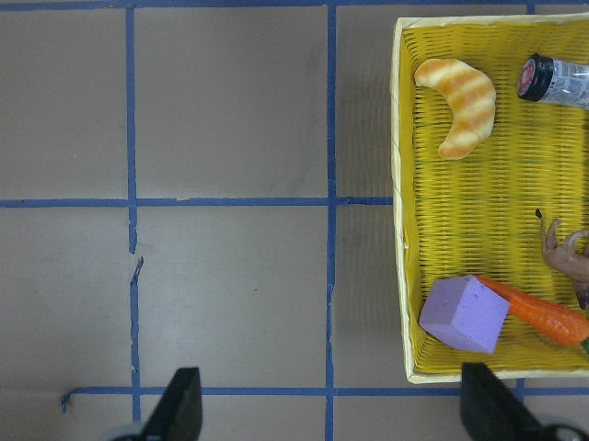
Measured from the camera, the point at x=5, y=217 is 20.7 inches away.
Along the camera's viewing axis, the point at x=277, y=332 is 20.7 inches out.
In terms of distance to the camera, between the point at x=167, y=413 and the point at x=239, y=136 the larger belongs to the point at x=239, y=136.
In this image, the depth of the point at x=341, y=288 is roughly 20.5 inches.
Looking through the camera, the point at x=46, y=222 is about 20.7 inches away.
